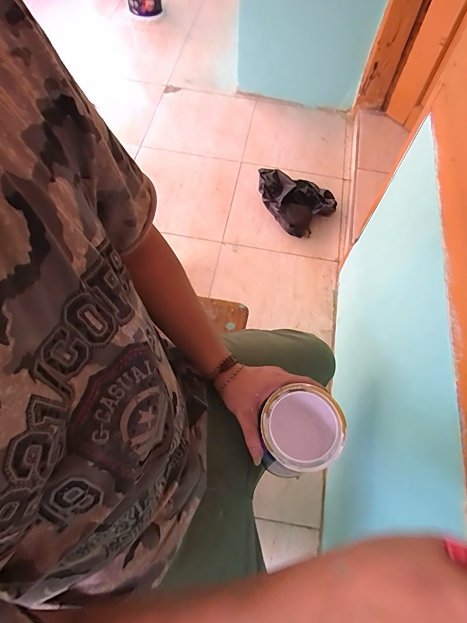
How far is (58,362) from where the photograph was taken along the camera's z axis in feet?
0.780

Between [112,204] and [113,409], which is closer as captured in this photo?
[113,409]

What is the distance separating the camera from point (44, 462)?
208 millimetres

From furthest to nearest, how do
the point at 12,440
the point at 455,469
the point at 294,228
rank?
the point at 294,228 > the point at 455,469 > the point at 12,440

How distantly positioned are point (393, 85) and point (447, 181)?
42.78 inches

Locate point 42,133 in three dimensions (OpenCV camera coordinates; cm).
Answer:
(-11.6, -10.8, 22.4)

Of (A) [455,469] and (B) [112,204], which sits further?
(A) [455,469]

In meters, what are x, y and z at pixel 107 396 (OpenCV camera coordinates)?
(-0.100, 0.068, 0.272)

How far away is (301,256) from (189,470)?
2.885 ft

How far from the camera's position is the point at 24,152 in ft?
0.683

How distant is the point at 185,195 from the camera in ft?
4.263

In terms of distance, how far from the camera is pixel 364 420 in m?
0.783

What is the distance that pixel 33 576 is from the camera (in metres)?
0.250

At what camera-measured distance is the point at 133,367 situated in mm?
279

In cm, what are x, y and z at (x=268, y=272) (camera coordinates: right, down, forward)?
(11.6, -12.2, 109.9)

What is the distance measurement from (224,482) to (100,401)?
0.243 metres

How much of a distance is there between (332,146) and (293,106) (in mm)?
270

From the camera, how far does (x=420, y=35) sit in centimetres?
121.0

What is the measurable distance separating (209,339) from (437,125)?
1.756 feet

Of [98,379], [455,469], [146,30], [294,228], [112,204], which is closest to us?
[98,379]

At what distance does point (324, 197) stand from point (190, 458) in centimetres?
106.8

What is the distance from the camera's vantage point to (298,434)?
0.525 metres

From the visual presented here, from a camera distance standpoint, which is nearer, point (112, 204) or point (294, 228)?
point (112, 204)
